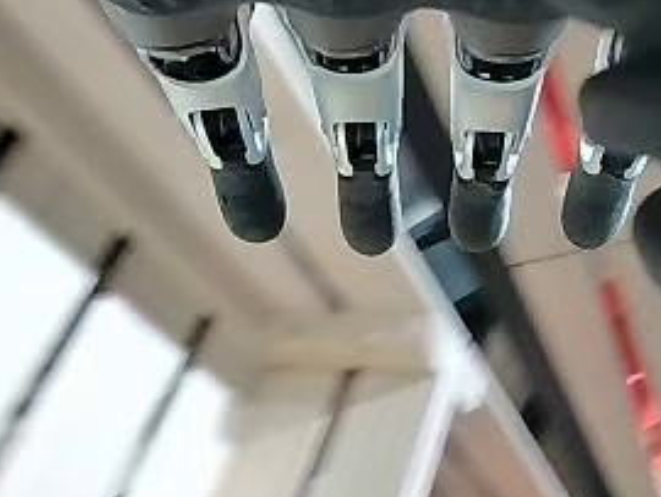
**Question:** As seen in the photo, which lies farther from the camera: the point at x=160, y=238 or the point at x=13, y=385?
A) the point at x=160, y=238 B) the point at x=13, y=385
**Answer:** A

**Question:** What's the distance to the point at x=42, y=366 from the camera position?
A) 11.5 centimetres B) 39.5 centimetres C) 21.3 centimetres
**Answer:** B

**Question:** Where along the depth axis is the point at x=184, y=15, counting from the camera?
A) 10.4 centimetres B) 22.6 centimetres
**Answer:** A

